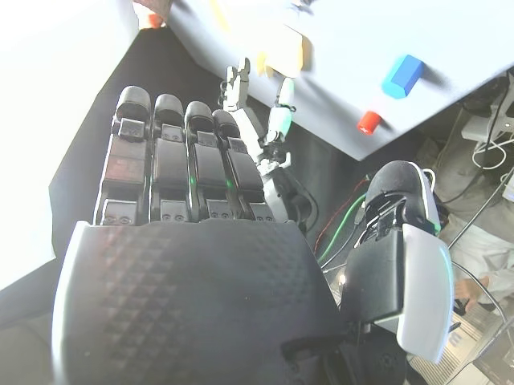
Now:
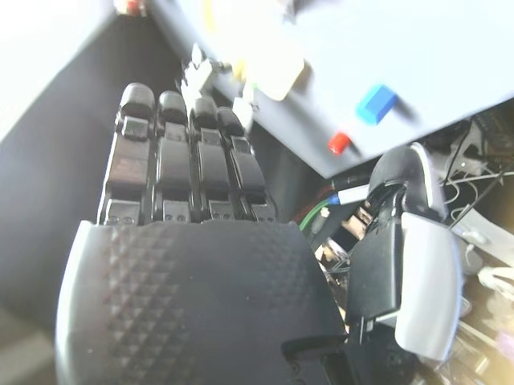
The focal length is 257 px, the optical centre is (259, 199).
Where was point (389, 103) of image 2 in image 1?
[417, 73]
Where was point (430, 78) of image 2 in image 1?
[456, 40]
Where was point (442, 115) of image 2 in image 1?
[475, 75]
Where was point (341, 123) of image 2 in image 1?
[368, 102]
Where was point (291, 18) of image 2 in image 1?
[307, 9]
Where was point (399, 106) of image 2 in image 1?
[427, 74]
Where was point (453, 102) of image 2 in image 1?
[484, 60]
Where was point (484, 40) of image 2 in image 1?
out of view
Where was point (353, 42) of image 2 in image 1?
[370, 20]
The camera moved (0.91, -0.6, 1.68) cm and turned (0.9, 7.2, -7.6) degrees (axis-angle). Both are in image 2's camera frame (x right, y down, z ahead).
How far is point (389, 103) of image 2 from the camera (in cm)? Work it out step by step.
Same point in image 1: (417, 73)
Lens distortion: too large to triangulate
Depth by eye ≈ 28.6 cm
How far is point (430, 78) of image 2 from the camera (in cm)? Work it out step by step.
Same point in image 1: (456, 40)
Lens distortion: too large to triangulate
Depth by eye ≈ 23.8 cm
